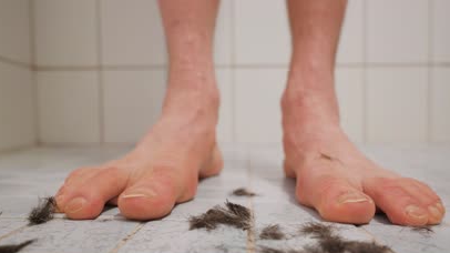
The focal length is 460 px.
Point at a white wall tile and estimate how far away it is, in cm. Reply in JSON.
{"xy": [397, 104], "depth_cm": 101.9}
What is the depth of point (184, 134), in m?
0.441
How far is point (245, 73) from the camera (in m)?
1.013
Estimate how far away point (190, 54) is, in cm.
46.5
